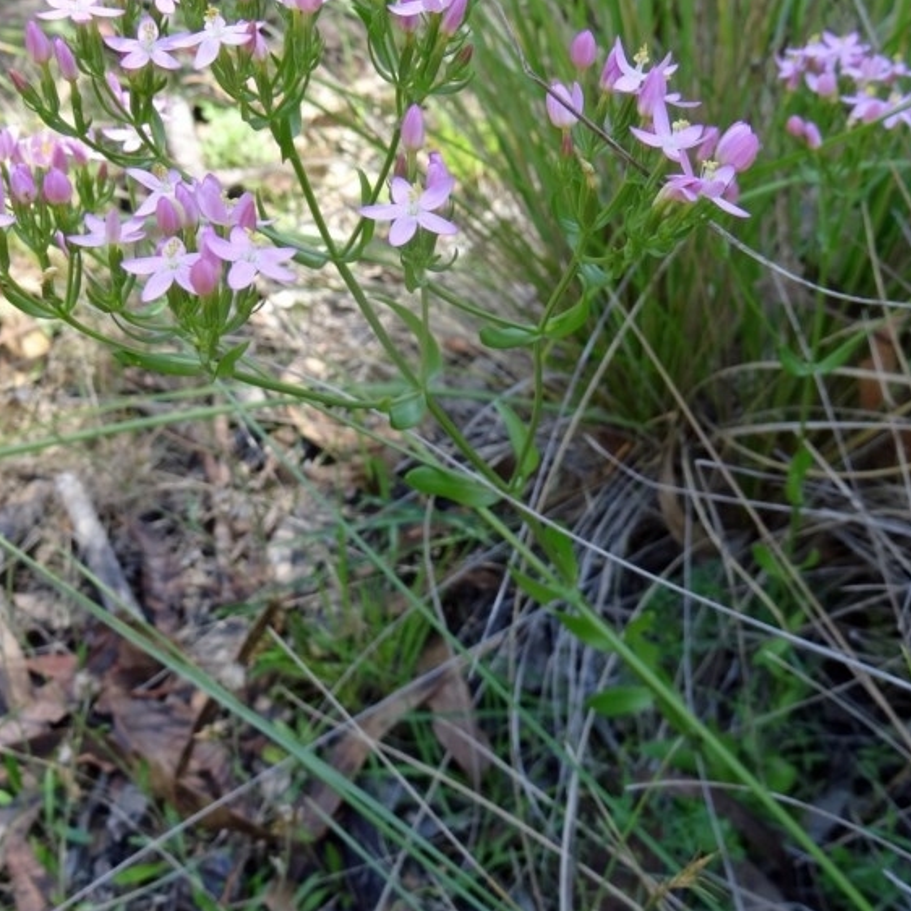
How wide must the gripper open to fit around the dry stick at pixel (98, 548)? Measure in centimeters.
0.7 centimeters
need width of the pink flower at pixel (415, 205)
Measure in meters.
0.013 meters
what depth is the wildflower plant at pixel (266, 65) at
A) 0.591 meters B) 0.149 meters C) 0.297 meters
C) 0.297 meters
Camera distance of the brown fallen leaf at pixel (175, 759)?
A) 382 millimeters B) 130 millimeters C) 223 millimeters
A) 382 millimeters
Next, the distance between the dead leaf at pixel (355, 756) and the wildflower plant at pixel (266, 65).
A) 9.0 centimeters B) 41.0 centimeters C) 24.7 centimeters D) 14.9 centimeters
D) 14.9 centimeters
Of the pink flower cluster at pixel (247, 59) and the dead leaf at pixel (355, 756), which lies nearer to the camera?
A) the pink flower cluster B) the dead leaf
A) the pink flower cluster
